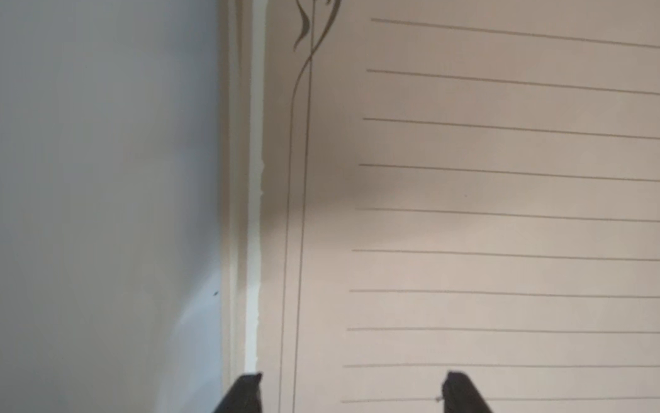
* **sensor-to-point <445, 311> distance:** 5.3 inches
* **point <275, 226> depth from viewpoint:** 4.8 inches
* **point <413, 88> depth estimate:** 4.4 inches
* **depth at point <655, 99>:** 4.5 inches
* **point <652, 87> range from camera:** 4.4 inches
